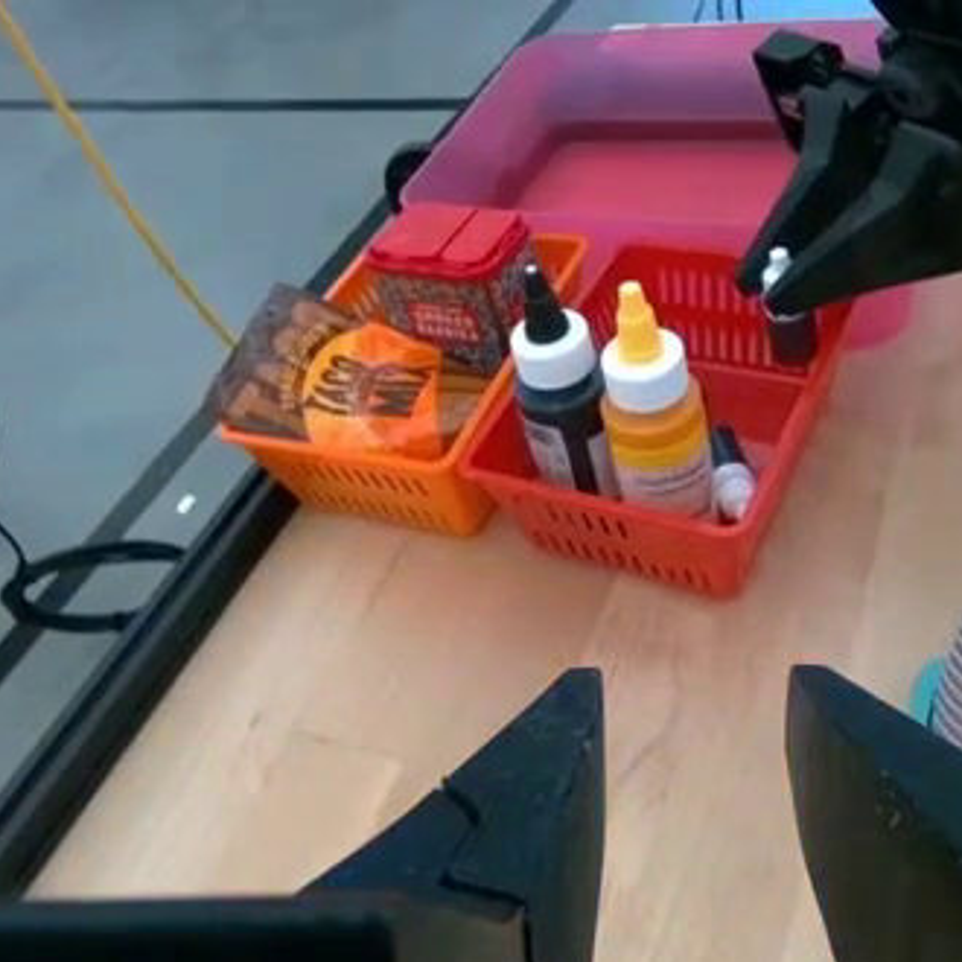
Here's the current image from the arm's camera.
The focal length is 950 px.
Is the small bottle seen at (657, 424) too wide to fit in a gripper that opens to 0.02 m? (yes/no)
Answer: yes
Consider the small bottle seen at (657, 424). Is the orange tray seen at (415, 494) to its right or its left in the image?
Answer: left
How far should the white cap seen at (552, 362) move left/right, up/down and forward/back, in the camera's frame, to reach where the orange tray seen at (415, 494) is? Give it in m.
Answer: left by 0.058 / down by 0.041 / forward by 0.062
